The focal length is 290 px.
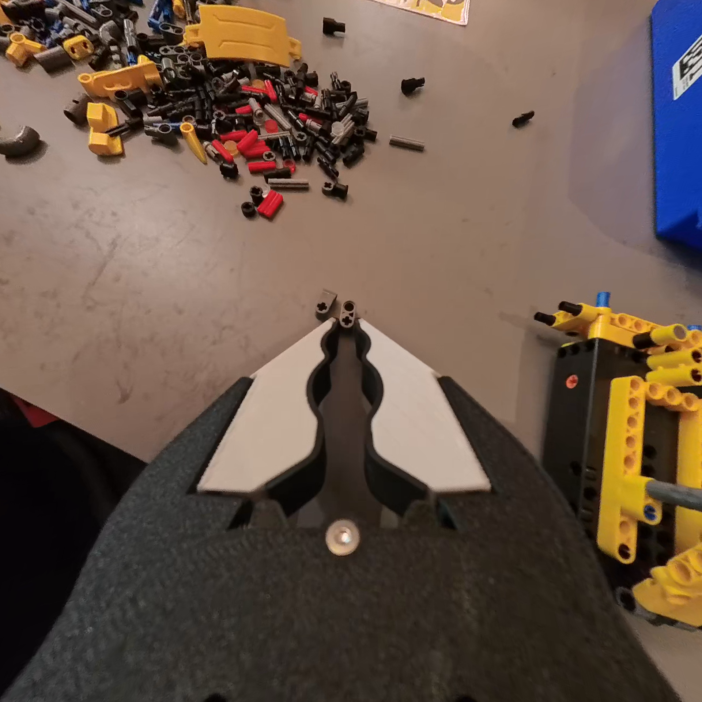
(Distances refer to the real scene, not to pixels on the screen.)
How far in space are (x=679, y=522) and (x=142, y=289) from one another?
0.259m

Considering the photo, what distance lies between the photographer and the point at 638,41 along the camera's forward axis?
26.0 centimetres

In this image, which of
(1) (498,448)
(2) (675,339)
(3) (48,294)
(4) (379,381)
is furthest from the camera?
(3) (48,294)

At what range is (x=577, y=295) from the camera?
7.05 inches

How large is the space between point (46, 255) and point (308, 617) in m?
0.200

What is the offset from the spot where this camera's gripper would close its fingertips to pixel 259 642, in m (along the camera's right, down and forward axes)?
(-0.013, 0.055, -0.112)

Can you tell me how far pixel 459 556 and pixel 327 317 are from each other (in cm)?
12.2

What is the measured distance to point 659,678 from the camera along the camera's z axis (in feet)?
0.135

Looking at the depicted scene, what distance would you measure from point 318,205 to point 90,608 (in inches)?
7.19

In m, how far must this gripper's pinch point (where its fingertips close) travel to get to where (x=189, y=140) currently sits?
0.144

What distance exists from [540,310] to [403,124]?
0.507ft

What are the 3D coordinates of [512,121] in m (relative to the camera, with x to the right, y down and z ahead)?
(0.118, -0.168, 0.215)

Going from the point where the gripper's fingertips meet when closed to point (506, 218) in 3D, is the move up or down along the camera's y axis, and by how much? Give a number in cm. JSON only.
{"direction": "up", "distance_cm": 7.1}

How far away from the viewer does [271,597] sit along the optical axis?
0.147 ft

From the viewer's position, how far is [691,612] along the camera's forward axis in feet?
0.325

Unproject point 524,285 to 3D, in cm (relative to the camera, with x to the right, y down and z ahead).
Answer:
(10.4, -3.9, 17.7)

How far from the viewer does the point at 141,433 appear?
13.1cm

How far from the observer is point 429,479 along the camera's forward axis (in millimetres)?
66

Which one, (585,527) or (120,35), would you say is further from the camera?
(120,35)

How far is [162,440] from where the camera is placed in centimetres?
13.1

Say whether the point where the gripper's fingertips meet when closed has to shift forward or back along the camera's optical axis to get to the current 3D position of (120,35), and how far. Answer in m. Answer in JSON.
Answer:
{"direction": "forward", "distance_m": 0.037}

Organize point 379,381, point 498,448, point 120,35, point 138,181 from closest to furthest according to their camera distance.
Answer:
point 498,448, point 379,381, point 138,181, point 120,35

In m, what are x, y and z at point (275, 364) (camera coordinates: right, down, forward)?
(-0.026, 0.005, 0.102)

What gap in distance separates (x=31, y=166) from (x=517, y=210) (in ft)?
0.935

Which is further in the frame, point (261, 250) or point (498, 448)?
point (261, 250)

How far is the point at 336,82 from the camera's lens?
0.198 meters
